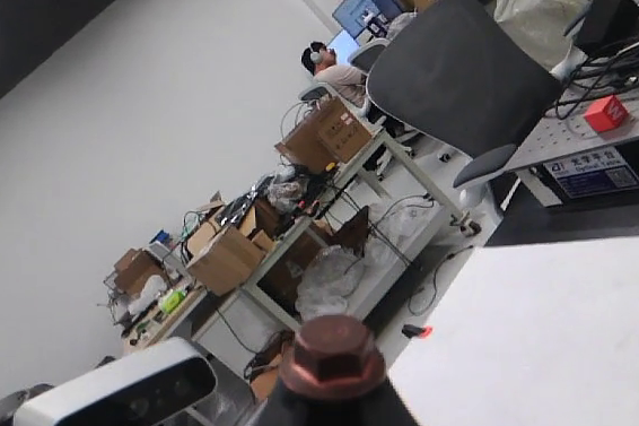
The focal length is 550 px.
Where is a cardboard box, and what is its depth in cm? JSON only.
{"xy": [228, 259], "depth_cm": 221.7}
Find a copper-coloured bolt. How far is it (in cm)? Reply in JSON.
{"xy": [336, 362], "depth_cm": 9.9}
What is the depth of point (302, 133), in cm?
239.2
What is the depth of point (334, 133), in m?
2.37
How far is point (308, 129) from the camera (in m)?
2.38
